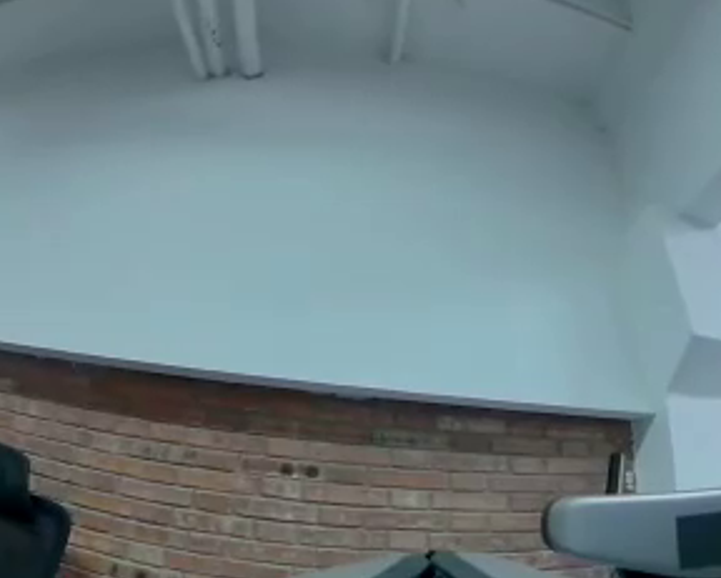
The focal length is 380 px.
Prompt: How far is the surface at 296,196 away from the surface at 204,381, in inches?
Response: 25.5 in

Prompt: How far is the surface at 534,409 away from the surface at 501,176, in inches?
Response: 35.0 in

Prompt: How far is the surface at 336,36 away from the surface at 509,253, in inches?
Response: 55.4 in

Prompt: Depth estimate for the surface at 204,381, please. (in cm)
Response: 107.6 cm from the camera.

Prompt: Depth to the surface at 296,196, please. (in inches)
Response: Roughly 50.0 in.

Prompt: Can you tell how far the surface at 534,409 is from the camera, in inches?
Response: I'd say 37.3 in.

